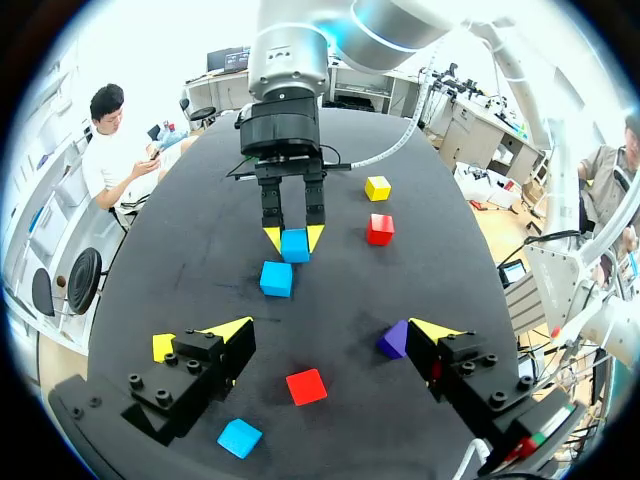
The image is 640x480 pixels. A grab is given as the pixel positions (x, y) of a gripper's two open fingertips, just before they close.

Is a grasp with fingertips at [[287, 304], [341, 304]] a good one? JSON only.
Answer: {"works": false, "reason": "finger_hits_object"}

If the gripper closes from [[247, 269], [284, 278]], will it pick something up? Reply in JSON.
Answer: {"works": false, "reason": "finger_hits_object"}

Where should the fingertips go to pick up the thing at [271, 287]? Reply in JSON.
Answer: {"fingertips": [[257, 281], [301, 285]]}

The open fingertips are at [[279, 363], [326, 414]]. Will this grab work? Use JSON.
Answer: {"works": true}

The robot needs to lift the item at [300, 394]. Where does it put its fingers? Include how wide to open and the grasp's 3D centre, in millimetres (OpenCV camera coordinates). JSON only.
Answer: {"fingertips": [[282, 393], [331, 378]], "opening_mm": 52, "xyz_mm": [-22, 140, 174]}

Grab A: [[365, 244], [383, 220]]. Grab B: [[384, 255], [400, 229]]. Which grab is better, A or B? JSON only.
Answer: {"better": "A", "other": "slips"}

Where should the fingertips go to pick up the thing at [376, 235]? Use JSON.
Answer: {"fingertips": [[359, 231], [395, 235]]}

